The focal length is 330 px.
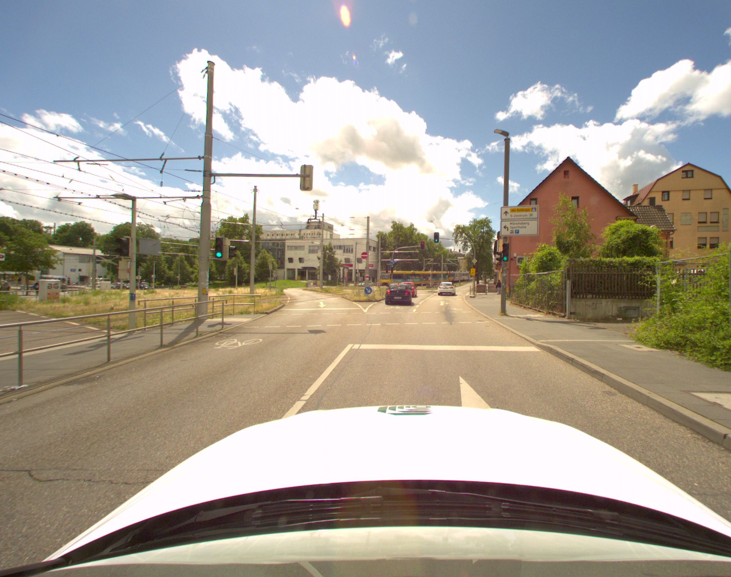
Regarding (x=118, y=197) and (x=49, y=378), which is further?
(x=118, y=197)

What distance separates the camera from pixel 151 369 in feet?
20.6

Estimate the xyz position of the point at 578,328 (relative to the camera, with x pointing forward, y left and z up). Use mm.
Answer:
(9777, -6809, -1255)

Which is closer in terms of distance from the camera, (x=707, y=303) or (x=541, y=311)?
(x=707, y=303)

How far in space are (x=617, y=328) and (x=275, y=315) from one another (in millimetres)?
13214

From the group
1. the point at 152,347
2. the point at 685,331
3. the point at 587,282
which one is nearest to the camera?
the point at 685,331

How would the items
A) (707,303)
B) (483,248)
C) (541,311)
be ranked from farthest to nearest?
1. (483,248)
2. (541,311)
3. (707,303)

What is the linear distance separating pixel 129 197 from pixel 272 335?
5738 millimetres

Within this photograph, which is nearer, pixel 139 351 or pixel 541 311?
pixel 139 351

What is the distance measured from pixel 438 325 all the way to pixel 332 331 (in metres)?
3.65

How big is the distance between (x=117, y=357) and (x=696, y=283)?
11.5 meters

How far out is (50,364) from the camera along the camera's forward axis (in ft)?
22.6

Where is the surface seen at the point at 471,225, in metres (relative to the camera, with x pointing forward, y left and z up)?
(58.16, -19.73, 11.39)

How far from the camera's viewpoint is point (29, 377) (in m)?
6.06

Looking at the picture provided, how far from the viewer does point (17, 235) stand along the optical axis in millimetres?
42467

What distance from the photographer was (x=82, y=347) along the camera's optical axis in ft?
28.2

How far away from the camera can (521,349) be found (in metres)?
7.17

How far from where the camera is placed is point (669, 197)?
3792 cm

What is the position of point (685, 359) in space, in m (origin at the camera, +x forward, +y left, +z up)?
(5.48, -5.94, -1.30)

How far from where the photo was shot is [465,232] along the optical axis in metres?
57.4

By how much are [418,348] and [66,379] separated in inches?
241

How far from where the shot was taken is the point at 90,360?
23.7 ft

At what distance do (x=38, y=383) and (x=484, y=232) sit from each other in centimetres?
5579
